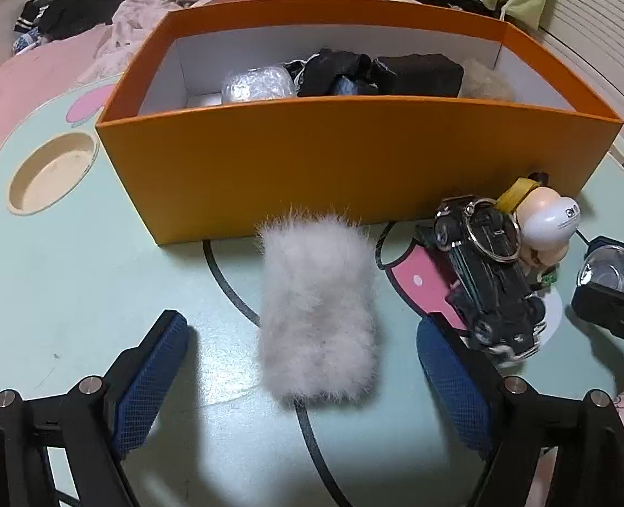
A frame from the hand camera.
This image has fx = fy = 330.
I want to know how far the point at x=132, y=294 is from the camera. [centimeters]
About 12.8 centimeters.
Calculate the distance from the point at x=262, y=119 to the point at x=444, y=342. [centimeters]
8.9 centimeters or so.
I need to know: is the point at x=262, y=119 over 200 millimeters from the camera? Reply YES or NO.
NO
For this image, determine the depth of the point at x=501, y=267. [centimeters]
Looks like 11.2 centimeters.
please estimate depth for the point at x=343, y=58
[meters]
0.149 meters or so.
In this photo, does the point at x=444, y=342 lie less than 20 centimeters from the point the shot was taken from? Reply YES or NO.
YES
